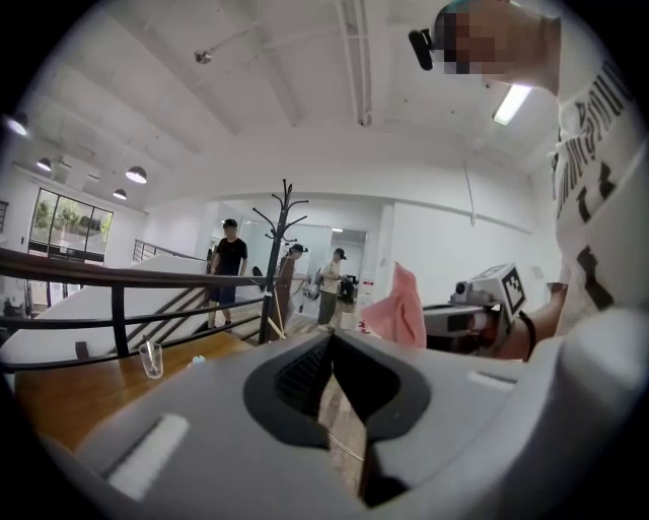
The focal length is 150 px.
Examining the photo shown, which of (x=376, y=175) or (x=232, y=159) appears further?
(x=232, y=159)

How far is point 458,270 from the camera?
1.455 metres

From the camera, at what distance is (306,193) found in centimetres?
194.8

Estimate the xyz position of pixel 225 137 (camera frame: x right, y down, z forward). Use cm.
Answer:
(-223.2, -266.8, 244.8)

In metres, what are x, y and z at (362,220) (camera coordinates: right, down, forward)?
(0.879, -0.951, 3.690)

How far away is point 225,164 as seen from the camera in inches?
95.91

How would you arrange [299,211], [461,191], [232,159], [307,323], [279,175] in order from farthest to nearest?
[299,211], [307,323], [232,159], [279,175], [461,191]

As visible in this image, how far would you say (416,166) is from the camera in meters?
1.639

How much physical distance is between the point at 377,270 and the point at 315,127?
8.798 ft

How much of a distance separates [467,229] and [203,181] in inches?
187.14

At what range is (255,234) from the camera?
14.431 feet

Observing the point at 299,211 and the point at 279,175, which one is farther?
the point at 299,211

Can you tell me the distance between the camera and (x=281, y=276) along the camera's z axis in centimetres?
189.2

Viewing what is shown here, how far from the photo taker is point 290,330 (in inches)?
109.65

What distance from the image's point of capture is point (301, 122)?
6.914 ft

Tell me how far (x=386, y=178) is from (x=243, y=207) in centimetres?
378.0

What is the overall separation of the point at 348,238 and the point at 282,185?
2934 millimetres
